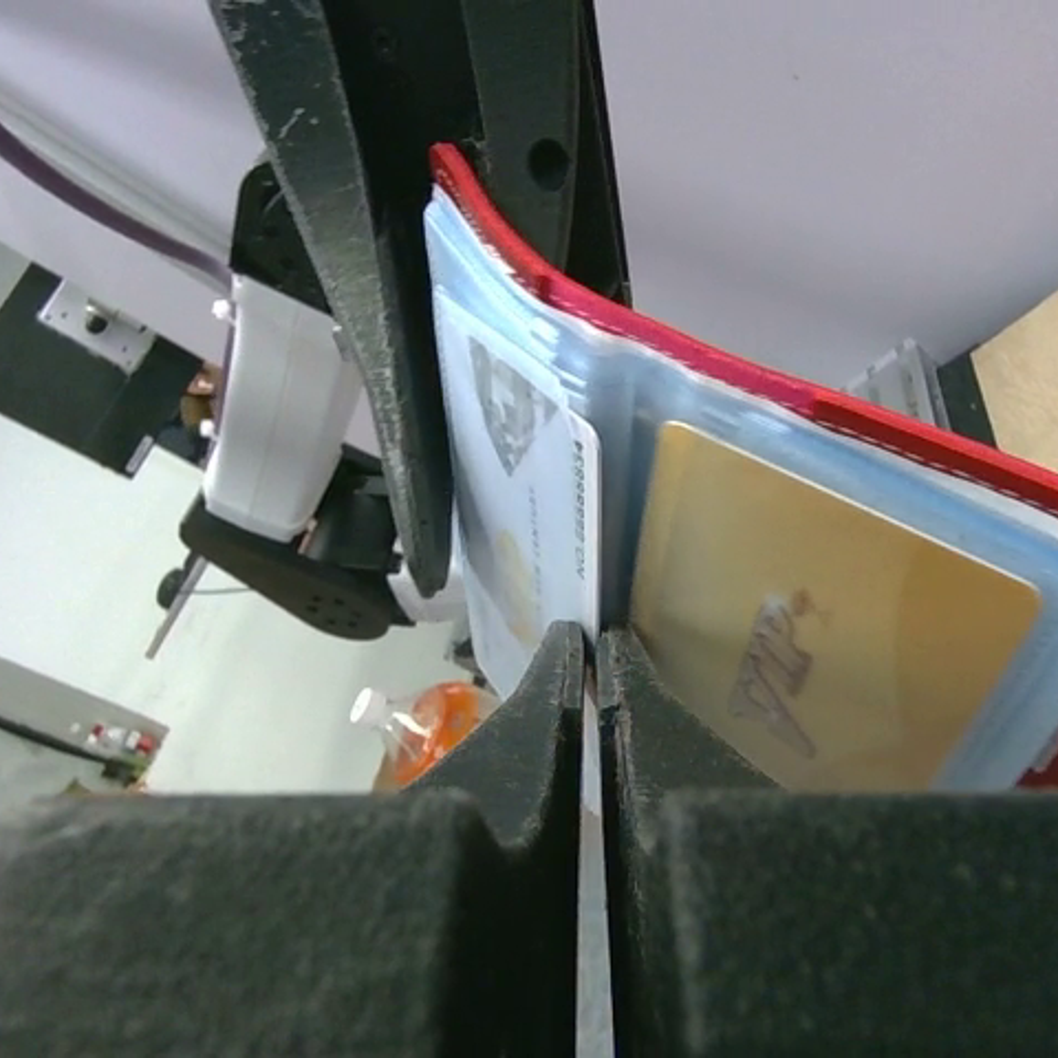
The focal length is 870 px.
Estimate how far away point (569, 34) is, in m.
0.160
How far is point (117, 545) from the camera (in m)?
2.659
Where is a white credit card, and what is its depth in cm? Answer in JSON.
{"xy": [523, 450], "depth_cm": 14.5}
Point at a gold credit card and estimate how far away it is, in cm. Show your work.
Pixel: (836, 640)
Edges: (637, 559), (975, 715)
Apparent span = √((975 − 637)² + (715 − 559)²) = 372 px
Physical span ≈ 5.3 cm
Depth = focal length × physical span / apparent span = 870 × 5.3 / 372 = 12.4 cm
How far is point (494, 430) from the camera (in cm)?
15.2
